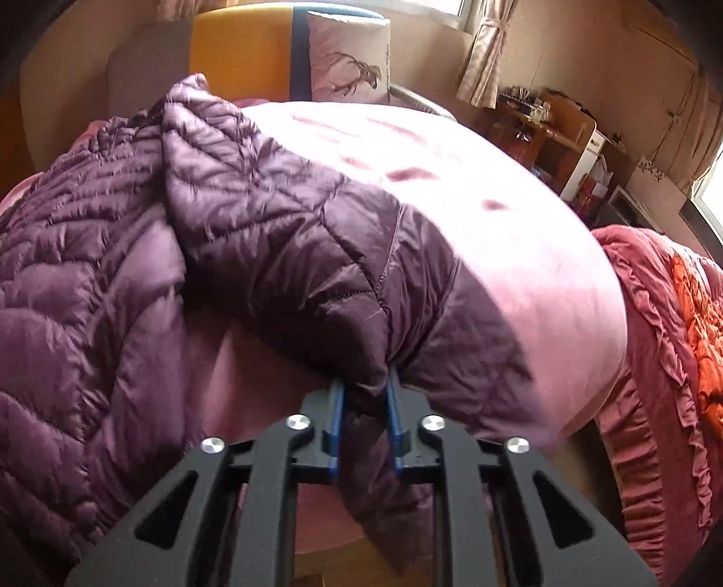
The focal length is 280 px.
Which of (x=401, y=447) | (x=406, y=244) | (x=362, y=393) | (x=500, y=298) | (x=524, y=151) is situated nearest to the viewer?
(x=401, y=447)

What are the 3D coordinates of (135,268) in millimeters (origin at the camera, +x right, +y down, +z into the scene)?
(-103, -15, 99)

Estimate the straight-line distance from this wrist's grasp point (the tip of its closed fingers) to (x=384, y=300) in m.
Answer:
0.044

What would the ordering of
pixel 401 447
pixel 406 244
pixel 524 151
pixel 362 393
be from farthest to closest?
1. pixel 524 151
2. pixel 406 244
3. pixel 362 393
4. pixel 401 447

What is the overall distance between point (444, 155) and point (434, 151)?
1.3 centimetres

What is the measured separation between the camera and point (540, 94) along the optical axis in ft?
4.481

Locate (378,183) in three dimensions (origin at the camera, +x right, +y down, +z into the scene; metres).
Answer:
(0.016, -0.097, 0.219)

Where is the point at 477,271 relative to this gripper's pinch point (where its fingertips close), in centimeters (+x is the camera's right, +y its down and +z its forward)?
(7.0, -5.4, 3.1)

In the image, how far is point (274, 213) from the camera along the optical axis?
11.4 cm

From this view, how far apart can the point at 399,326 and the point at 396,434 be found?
0.045 meters

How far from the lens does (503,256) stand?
7.04 inches

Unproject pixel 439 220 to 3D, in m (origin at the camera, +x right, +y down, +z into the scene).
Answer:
(0.058, -0.058, 0.194)

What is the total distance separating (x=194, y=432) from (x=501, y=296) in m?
0.173

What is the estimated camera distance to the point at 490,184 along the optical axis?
27.5cm

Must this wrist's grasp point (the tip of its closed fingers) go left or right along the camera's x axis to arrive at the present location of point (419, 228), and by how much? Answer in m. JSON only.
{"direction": "right", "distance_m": 0.028}

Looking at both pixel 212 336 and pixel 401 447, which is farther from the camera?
pixel 212 336

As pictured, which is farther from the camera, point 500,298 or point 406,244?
point 500,298

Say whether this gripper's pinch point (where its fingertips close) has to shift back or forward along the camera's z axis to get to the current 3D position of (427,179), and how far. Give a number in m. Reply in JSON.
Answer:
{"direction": "forward", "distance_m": 0.115}

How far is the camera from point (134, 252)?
10.3 centimetres

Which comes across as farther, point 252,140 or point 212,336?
point 252,140

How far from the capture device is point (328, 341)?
0.102m

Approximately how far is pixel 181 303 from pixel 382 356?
9.2cm

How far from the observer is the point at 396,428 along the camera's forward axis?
0.248ft

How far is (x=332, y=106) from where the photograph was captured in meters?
0.421

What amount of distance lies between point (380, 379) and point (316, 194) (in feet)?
0.288

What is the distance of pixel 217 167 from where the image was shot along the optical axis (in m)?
0.132

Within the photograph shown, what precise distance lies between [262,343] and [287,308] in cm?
2.5
